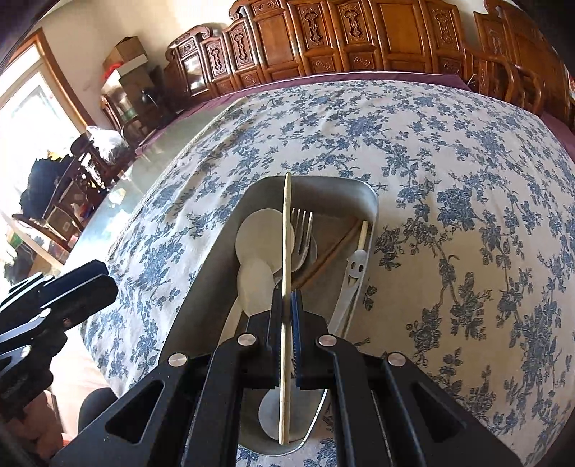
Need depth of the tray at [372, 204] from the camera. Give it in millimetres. 170
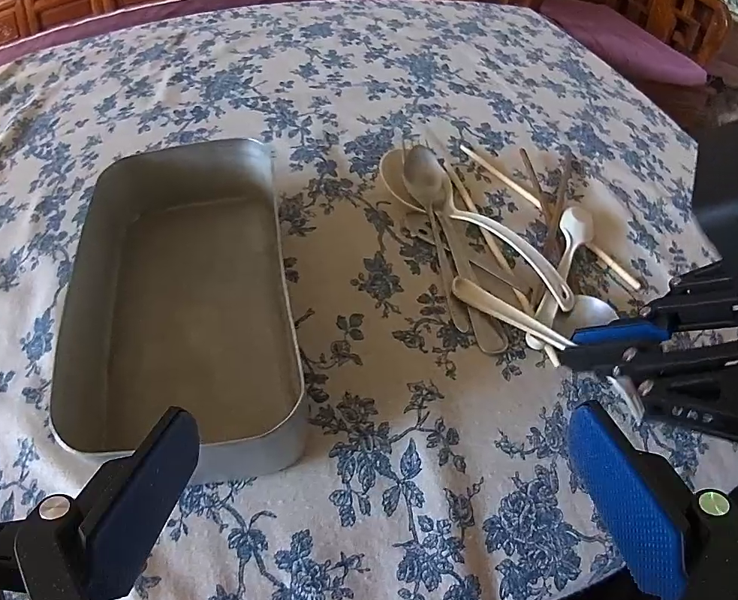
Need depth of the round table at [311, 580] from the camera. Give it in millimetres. 186
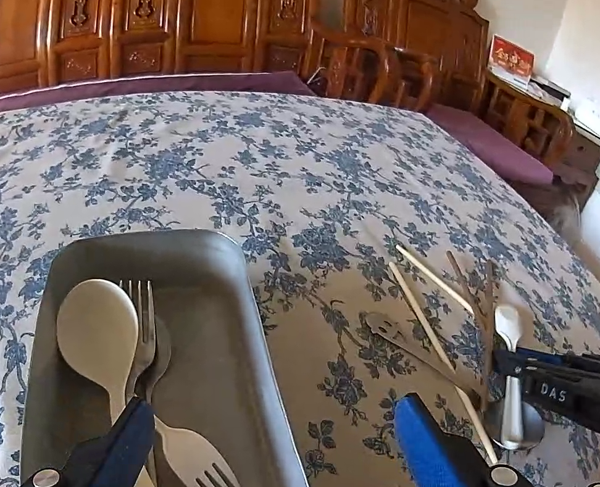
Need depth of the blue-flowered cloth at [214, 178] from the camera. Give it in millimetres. 405
